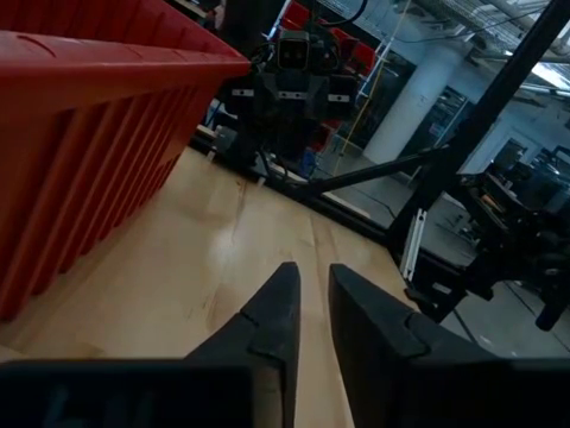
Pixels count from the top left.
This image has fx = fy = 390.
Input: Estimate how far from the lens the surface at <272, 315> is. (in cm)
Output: 7.3 cm
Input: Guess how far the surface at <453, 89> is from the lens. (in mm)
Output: 5763 mm
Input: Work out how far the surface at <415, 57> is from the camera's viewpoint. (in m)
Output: 5.770 m
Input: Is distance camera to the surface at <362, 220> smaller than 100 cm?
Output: yes
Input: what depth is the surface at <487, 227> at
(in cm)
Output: 83.5 cm
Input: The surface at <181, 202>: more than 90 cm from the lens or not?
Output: no
